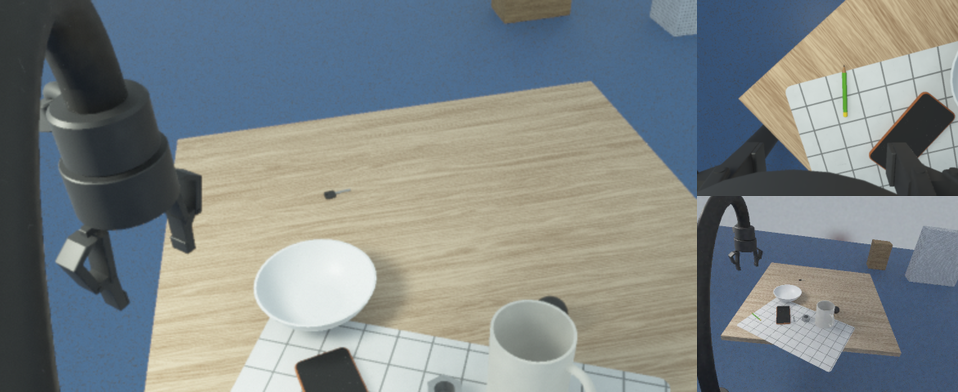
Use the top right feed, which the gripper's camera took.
Which has the larger distance to the camera, the phone seen at (915, 127) or pixel (758, 70)? Tell me briefly.
Farther: pixel (758, 70)
I'm trying to tell which is farther from the camera, the pencil seen at (845, 93) or pixel (749, 84). Answer in a sentence.
Pixel (749, 84), it's more distant.
How far is the pencil seen at (845, 93) from the phone seen at (915, 127)? Tell me briefly.
Somewhere around 13.2 cm.
Distance between pixel (877, 81) and pixel (711, 13) please
Answer in a sentence.
I'd say 109.2 cm.
How far does pixel (953, 153) sit from pixel (860, 76)? Answer in a sentence.
That's roughly 21.3 cm.
What's the z-distance of pixel (953, 153) from the camera? Answer in a sentence.
It's roughly 41.5 cm from the lens.
Is the camera closer to pixel (711, 13) than to pixel (860, 76)? Answer yes or no.
no
Quick one: pixel (877, 81) nearer the lens than pixel (764, 133)? Answer yes or no.
yes
